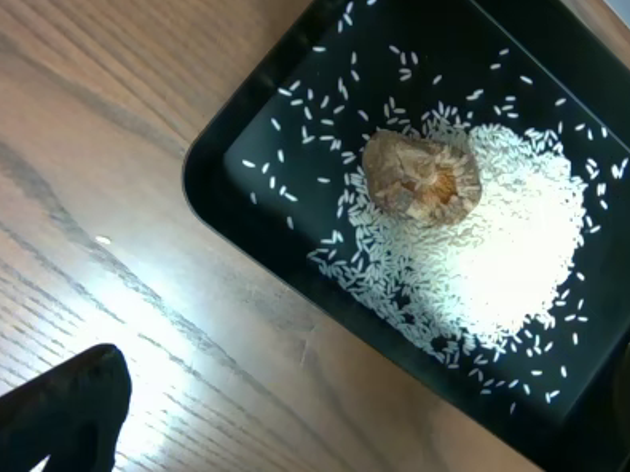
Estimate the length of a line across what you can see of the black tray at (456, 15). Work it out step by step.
Actual span: about 19.7 cm
Edges: (374, 344), (608, 52)
Span in the image = sqrt((608 - 374)^2 + (344 - 52)^2) = 374 px
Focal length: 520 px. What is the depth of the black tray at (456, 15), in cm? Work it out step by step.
Depth = focal length * actual span / span in the image = 520 * 19.7 / 374 = 27.4 cm
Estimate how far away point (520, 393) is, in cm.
30.0
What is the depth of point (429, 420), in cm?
29.2
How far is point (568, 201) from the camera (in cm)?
30.1
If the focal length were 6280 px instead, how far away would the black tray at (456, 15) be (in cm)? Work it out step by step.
Depth = focal length * actual span / span in the image = 6280 * 19.7 / 374 = 330.8 cm
